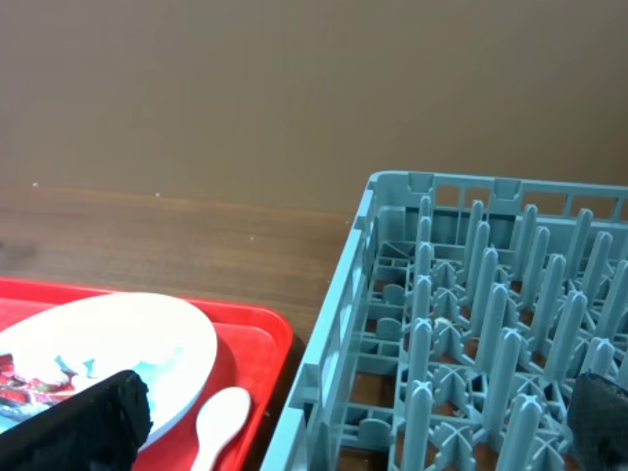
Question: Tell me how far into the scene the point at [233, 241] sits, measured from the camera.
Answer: 57.4 centimeters

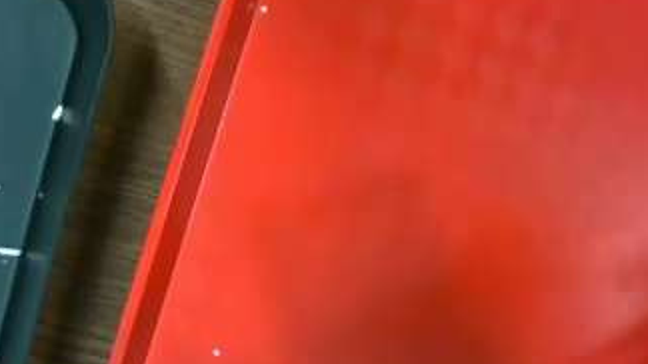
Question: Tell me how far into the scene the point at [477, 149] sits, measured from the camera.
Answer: 25.4 centimeters

